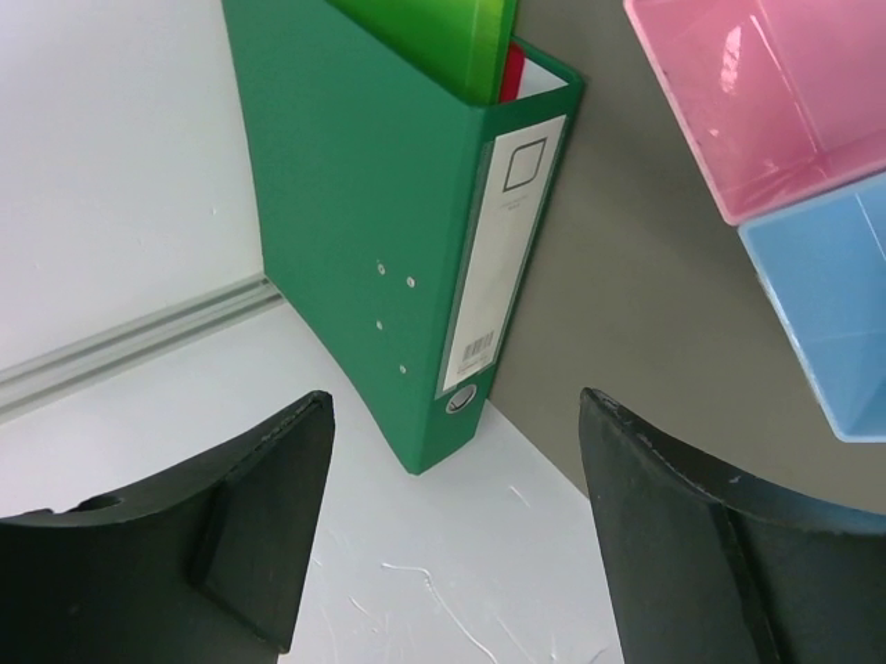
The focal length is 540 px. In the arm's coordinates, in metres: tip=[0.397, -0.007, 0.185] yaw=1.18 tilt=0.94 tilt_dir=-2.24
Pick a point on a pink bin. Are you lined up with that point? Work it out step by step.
Pink bin: at (773, 83)
Where the gripper would land if it went straight down: (762, 237)
Offset right in the image ≈ -0.011 m, ignoring height (the point only appears right of the landing spot because of the viewpoint)
Offset up in the image ≈ 0.059 m
Image right, in the arm's axes = (cos(yaw), sin(yaw)) = (cos(1.18), sin(1.18)) = (0.381, 0.925)
Image up, in the arm's axes = (-sin(yaw), cos(yaw)) = (-0.925, 0.381)
Move = offset right · image right + offset up · image up = -0.011 · (0.381, 0.925) + 0.059 · (-0.925, 0.381) = (-0.059, 0.012) m
Target = tip + move = (0.397, -0.007) + (-0.059, 0.012) = (0.338, 0.005) m
Distance to move = √((-0.059)² + 0.012²) = 0.060 m
Lined up (within 0.02 m)? 0.060 ≥ 0.02, so no
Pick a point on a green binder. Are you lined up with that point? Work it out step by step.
Green binder: at (402, 192)
Where the gripper would land if it went straight down: (762, 237)
Offset right in the image ≈ -0.149 m
Offset up in the image ≈ -0.007 m, ignoring height (the point only appears above the landing spot because of the viewpoint)
Image right, in the arm's axes = (cos(yaw), sin(yaw)) = (cos(1.18), sin(1.18)) = (0.381, 0.925)
Image up, in the arm's axes = (-sin(yaw), cos(yaw)) = (-0.925, 0.381)
Move = offset right · image right + offset up · image up = -0.149 · (0.381, 0.925) + (-0.007) · (-0.925, 0.381) = (-0.050, -0.140) m
Target = tip + move = (0.397, -0.007) + (-0.050, -0.140) = (0.347, -0.147) m
Distance to move = √((-0.050)² + (-0.140)²) = 0.149 m
Lined up (within 0.02 m)? 0.149 ≥ 0.02, so no
